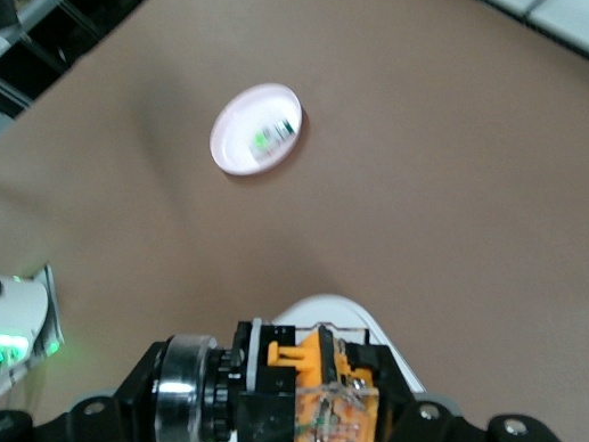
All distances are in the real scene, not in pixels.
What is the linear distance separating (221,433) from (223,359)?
2.1 centimetres

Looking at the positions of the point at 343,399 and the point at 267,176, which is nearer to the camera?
the point at 343,399

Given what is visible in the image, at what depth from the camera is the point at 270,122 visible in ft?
2.548

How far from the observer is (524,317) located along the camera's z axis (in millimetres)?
495

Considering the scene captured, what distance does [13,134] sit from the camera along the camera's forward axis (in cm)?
121.8

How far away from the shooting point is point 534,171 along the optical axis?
55.2 cm

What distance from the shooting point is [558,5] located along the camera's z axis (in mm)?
631

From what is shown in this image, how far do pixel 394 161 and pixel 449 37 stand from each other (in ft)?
0.780

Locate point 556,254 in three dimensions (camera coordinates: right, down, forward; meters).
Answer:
(0.305, 0.039, 0.505)

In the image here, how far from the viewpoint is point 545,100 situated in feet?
1.907

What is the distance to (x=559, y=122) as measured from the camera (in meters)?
0.561

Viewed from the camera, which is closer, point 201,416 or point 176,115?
point 201,416

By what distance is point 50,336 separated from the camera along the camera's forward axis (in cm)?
82.2

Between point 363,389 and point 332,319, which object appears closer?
point 363,389

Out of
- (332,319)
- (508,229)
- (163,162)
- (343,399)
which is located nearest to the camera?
(343,399)

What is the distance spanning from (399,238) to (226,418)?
1.626 feet

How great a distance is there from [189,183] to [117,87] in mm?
435

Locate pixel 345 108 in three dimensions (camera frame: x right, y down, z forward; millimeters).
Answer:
(86, -188, 729)

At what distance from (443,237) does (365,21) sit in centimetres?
45.3

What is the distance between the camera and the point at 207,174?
0.811m

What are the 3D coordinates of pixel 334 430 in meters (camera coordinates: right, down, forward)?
(0.012, 0.060, 0.129)

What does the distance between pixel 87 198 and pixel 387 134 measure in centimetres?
65.3

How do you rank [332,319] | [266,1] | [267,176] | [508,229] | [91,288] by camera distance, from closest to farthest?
[332,319] → [508,229] → [267,176] → [91,288] → [266,1]
